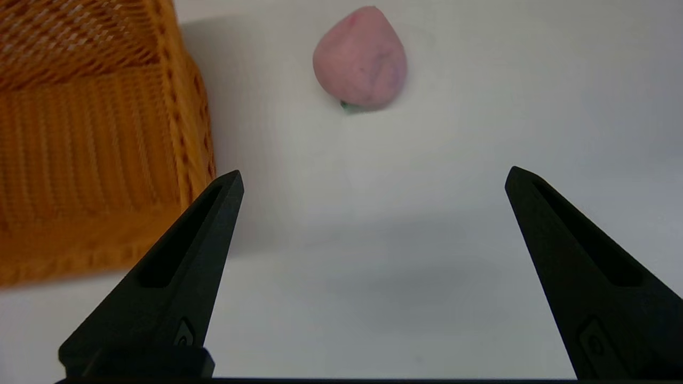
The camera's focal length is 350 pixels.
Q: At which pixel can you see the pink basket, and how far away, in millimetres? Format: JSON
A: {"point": null, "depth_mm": null}
Q: Where in the image can you see an orange-brown wicker basket? Format: JSON
A: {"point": [90, 144]}
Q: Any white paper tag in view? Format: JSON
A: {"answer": false}
